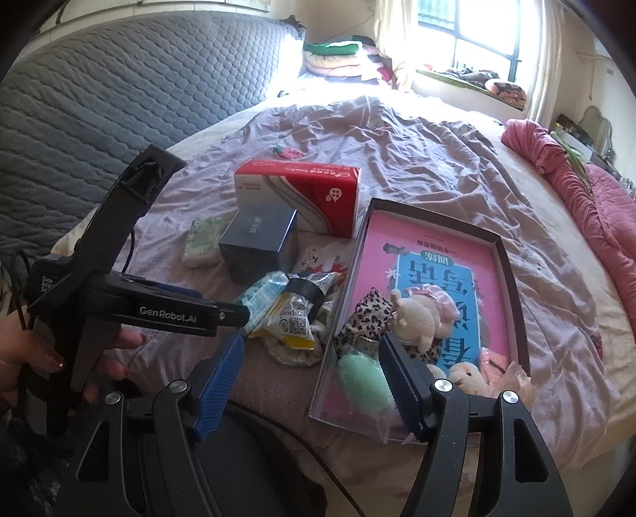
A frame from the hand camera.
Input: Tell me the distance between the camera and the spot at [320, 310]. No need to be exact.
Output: About 10in
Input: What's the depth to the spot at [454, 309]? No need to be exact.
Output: About 9in
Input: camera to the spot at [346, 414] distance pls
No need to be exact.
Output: About 7in
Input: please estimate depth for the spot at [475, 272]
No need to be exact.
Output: About 12in
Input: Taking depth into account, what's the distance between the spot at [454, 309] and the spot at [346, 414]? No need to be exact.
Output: About 6in
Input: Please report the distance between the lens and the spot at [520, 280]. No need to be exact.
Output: About 11in
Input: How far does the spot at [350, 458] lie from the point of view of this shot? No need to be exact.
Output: About 7in
